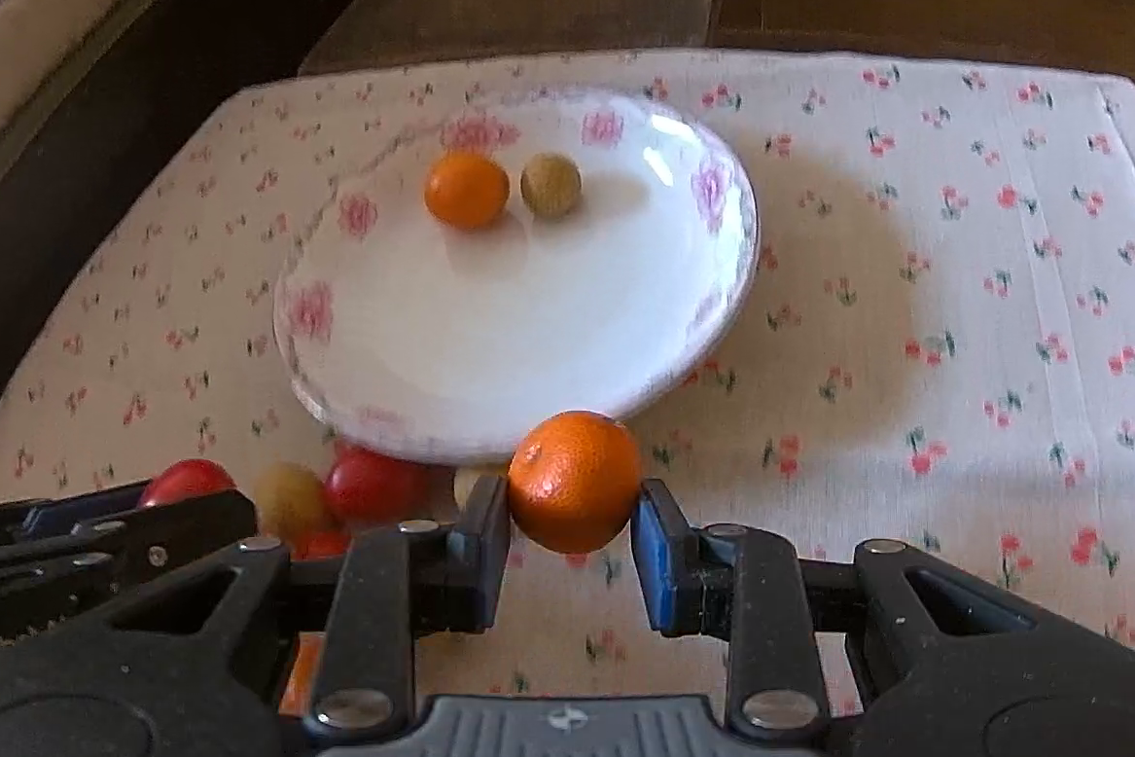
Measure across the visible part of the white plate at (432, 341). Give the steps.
Real size ≈ 18.3 cm
Opposite edges: (279, 346), (753, 196)
Size in pixels = √((753 − 279)² + (346 − 196)²) = 497 px
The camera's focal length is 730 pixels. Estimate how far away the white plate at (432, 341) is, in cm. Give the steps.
Depth = focal length × real size ÷ size in pixels = 730 × 18.3 ÷ 497 = 26.9 cm
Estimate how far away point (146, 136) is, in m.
0.447
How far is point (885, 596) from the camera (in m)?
0.076
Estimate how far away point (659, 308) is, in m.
0.263
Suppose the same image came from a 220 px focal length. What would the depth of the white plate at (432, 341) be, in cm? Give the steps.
Depth = focal length × real size ÷ size in pixels = 220 × 18.3 ÷ 497 = 8.1 cm
